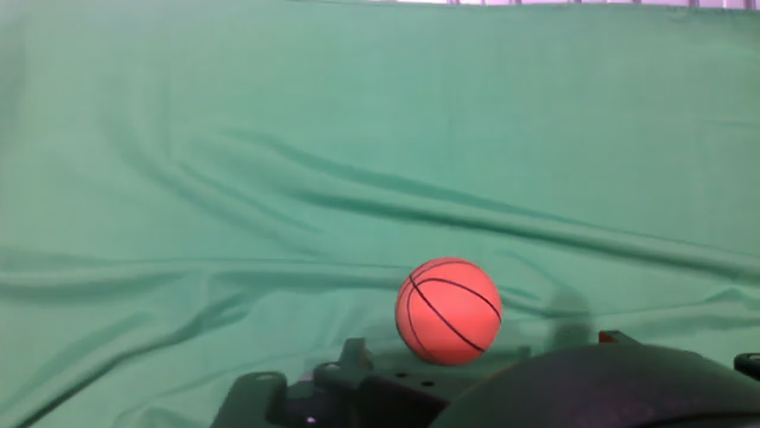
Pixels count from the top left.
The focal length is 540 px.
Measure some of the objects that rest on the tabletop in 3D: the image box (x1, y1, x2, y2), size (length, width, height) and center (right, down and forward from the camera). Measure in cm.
1. orange basketball: [395, 258, 502, 365]; [5.6, 5.6, 5.1]; [3.7, 5.6, 31.1] cm

